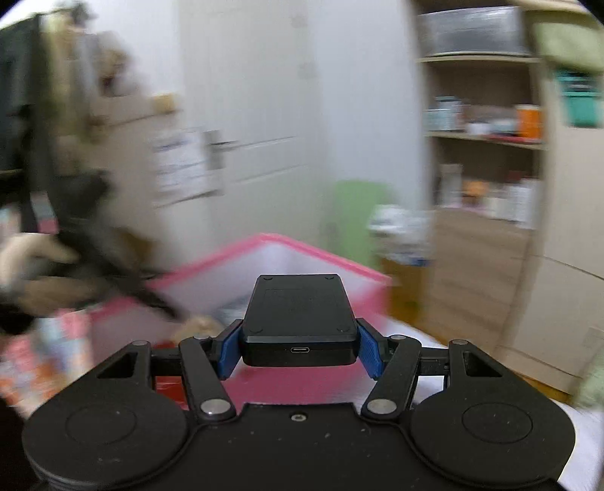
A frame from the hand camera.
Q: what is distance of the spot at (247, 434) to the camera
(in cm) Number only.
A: 4.9
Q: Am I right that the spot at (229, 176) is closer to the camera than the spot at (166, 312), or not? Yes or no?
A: no
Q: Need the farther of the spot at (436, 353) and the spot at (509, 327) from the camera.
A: spot at (509, 327)
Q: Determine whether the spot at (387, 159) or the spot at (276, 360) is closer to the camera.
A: spot at (276, 360)
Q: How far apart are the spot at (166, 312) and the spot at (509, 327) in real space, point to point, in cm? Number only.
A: 118.1
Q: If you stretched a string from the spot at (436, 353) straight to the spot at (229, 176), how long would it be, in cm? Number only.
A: 139.8
